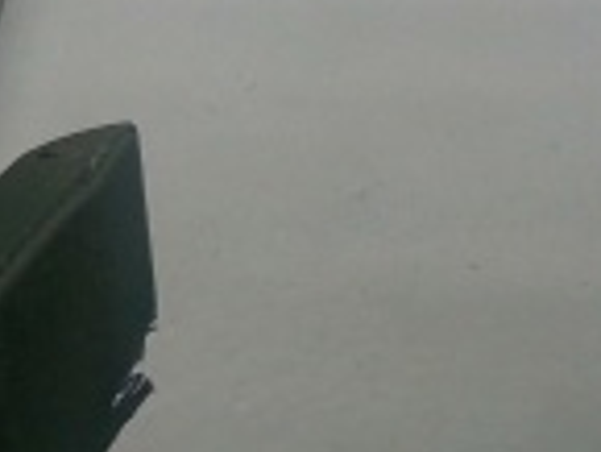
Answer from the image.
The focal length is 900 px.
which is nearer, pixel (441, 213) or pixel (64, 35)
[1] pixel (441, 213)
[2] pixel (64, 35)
1
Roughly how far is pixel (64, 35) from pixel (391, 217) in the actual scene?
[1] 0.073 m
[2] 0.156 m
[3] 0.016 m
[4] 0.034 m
1
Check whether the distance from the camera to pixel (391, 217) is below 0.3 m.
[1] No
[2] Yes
2
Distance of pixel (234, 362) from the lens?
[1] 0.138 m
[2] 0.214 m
1
